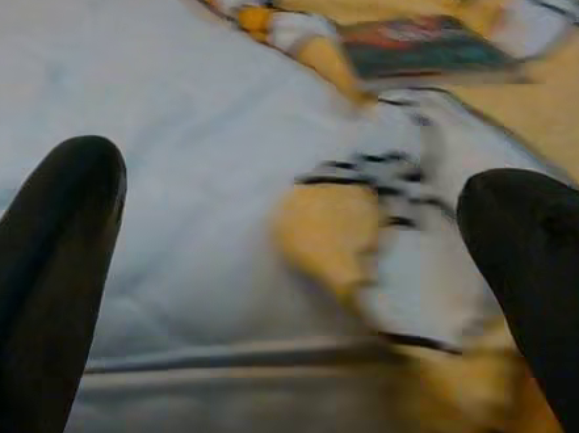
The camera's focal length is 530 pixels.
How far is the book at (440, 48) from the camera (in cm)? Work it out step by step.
Physical size ≈ 13.3 cm
Endpoints: (348, 57), (493, 44)
Size in pixels = sqrt((493 - 348)^2 + (57 - 44)^2) = 146 px
Distance from the camera = focal length * physical size / size in pixels = 530 * 13.3 / 146 = 48.3 cm
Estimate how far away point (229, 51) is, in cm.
58.3
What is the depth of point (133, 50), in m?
0.587
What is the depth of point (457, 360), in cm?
27.1
